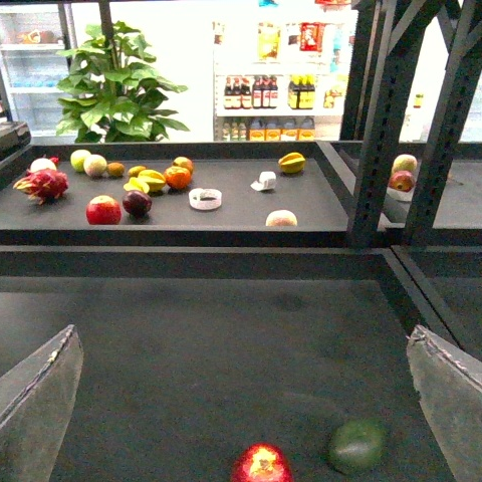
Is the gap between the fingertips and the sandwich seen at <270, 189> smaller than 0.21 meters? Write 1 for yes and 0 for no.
Sandwich not visible

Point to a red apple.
<260, 463>

